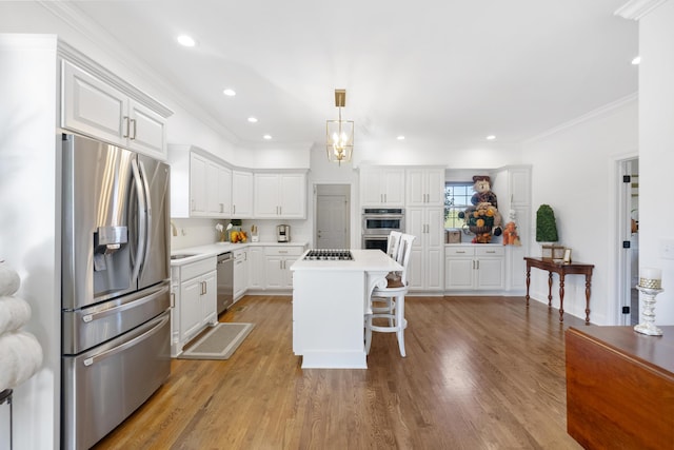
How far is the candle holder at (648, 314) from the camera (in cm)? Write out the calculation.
Opposite edges: (652, 288), (647, 335)
True span ≈ 22.2 cm
Span in the image = √((652 − 647)² + (335 − 288)²) = 47 px
Focal length ≈ 300 px
Depth = focal length × true span / span in the image = 300 × 22.2 / 47 = 141.7 cm
